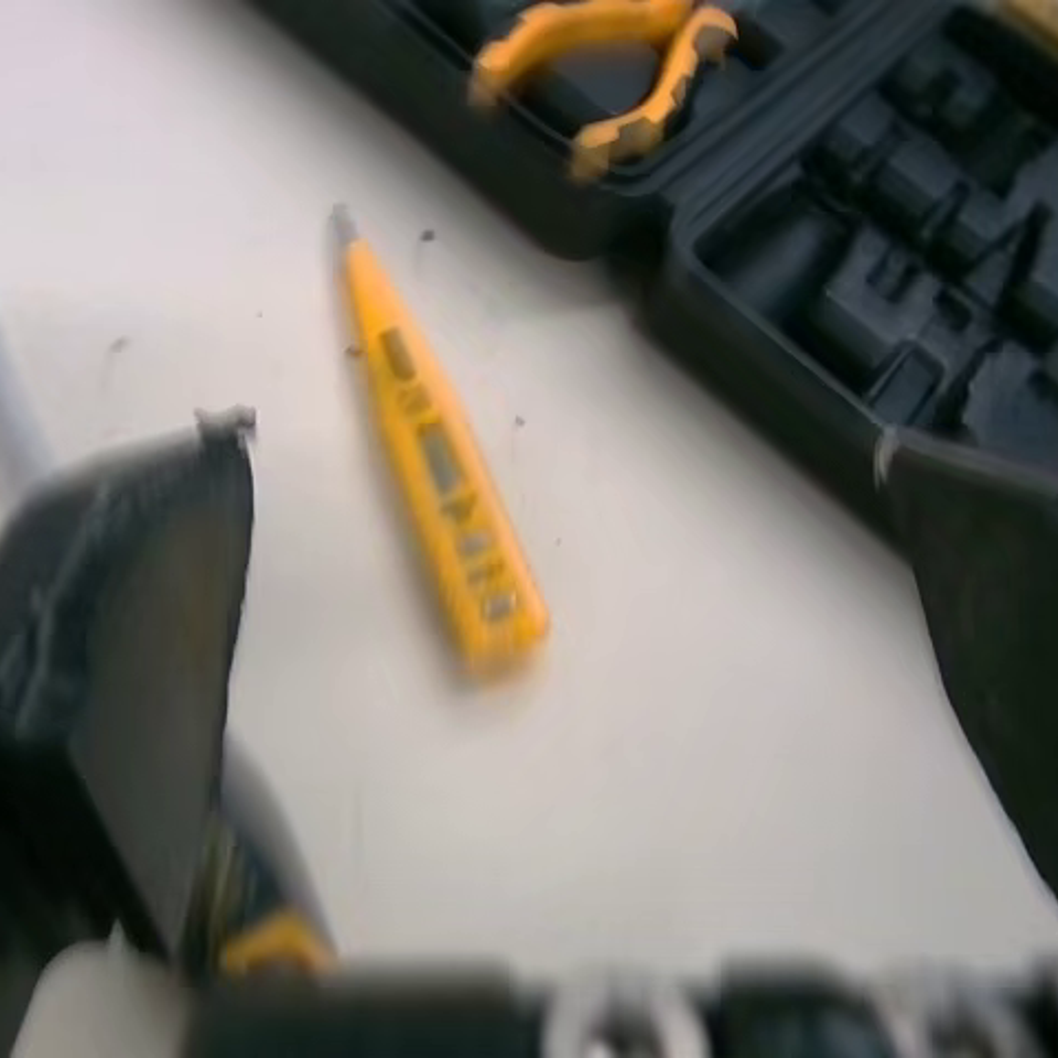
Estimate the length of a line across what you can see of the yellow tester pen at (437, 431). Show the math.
Physical span ≈ 1.8 cm
Edges: (388, 452), (467, 419)
Span in the image = √((467 − 388)² + (452 − 419)²) = 86 px
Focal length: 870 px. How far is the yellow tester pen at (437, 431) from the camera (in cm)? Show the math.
Distance from the camera = focal length × physical span ÷ span in the image = 870 × 1.8 ÷ 86 = 18.2 cm
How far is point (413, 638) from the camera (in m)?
0.168
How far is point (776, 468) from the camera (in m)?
0.211
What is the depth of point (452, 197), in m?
0.219
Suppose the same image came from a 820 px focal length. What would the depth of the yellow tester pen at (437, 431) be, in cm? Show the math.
Distance from the camera = focal length × physical span ÷ span in the image = 820 × 1.8 ÷ 86 = 17.2 cm
